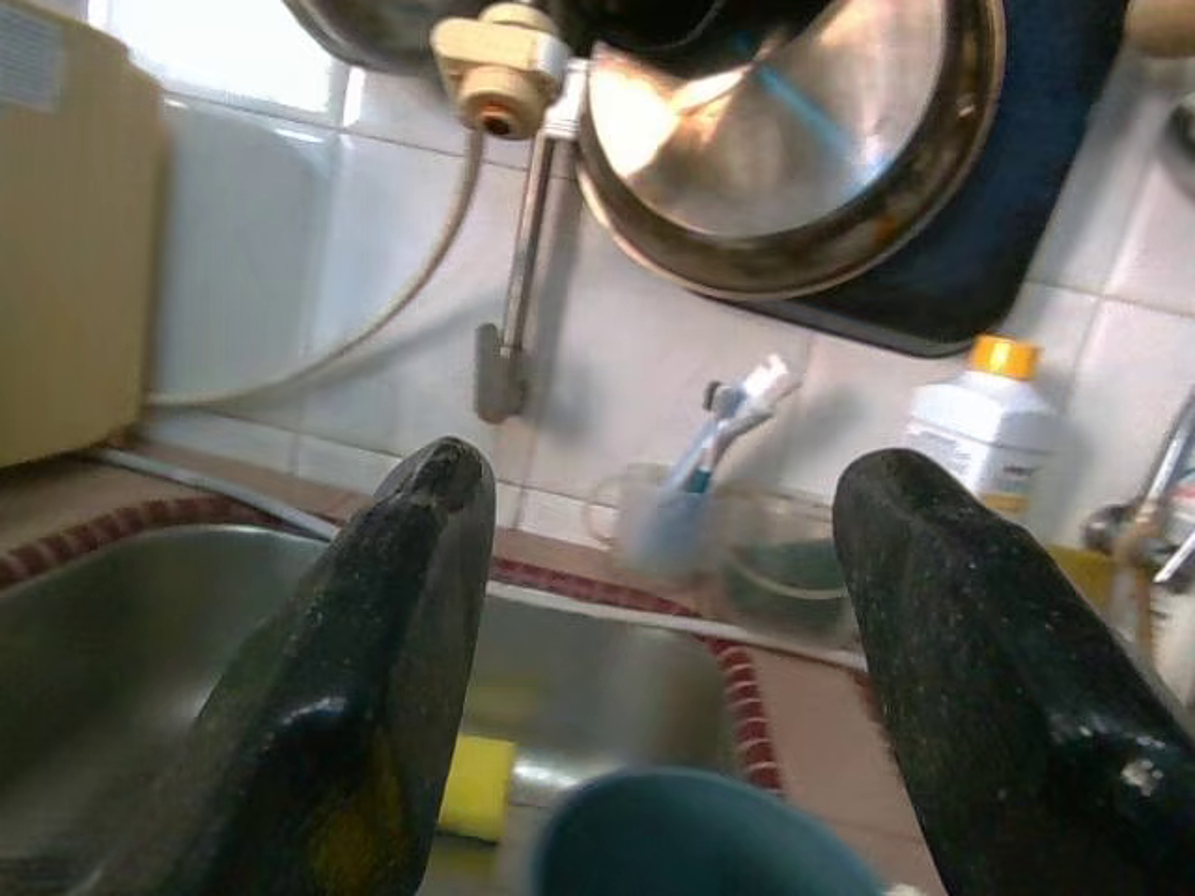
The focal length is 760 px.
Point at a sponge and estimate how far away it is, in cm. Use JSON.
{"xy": [471, 811], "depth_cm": 48.7}
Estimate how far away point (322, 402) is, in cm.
60.6
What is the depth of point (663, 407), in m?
0.587
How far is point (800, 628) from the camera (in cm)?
48.7
